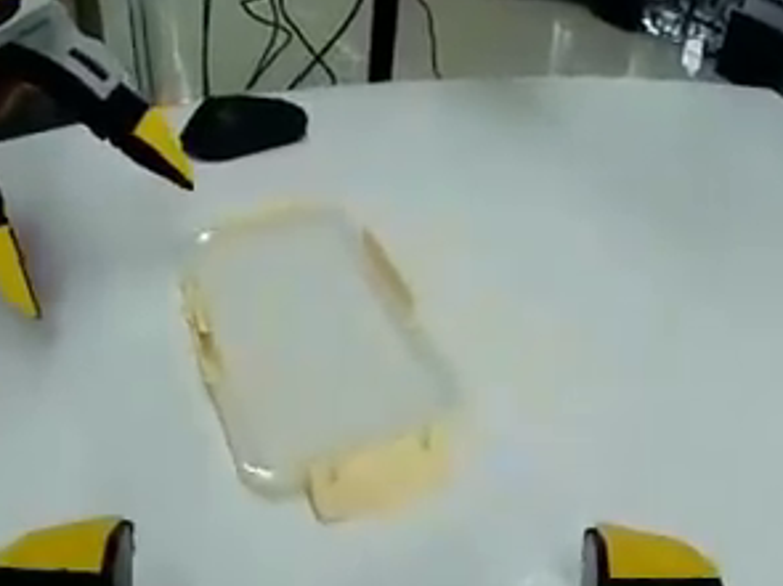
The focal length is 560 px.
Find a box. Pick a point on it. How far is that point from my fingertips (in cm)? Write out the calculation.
Where the fingertips would meet: at (391, 486), depth ≈ 12.8 cm
Box: at (311, 351), depth ≈ 27.5 cm
Ahead = object depth − fingertip depth = 27.5 − 12.8 = 14.7 cm
Right of the fingertips ≈ -2.8 cm
Down from the fingertips ≈ -0.9 cm
Total distance = √(ahead² + right² + down²) = √(14.7² + (-2.8)² + (-0.9)²) = 15.0 cm
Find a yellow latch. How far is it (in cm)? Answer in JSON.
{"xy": [378, 478], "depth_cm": 21.9}
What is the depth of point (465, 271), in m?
0.33
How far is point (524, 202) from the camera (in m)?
0.39
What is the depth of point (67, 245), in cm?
33.2
